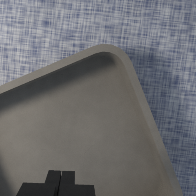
Give me the fingertip distance to the tray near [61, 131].
(1) 126 mm
(2) 51 mm
(3) 80 mm
(4) 32 mm
(1)
